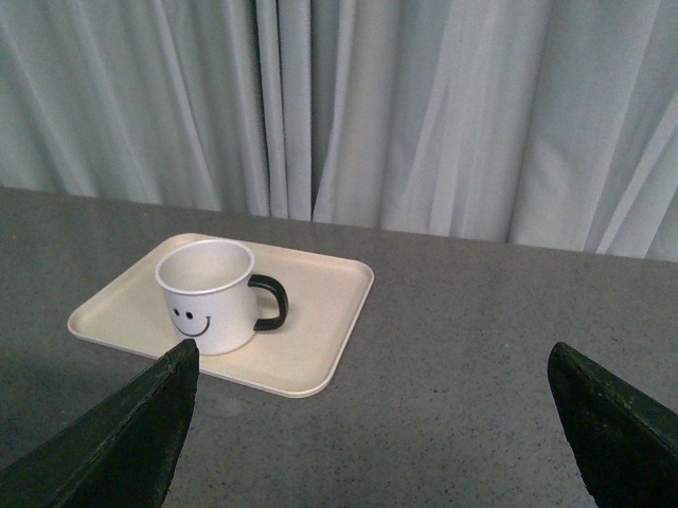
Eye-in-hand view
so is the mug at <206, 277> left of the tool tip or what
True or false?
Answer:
True.
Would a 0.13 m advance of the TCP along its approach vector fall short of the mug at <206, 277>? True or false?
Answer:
True.
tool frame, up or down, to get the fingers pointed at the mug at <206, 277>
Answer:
Down.
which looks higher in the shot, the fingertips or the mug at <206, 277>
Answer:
The mug at <206, 277>.
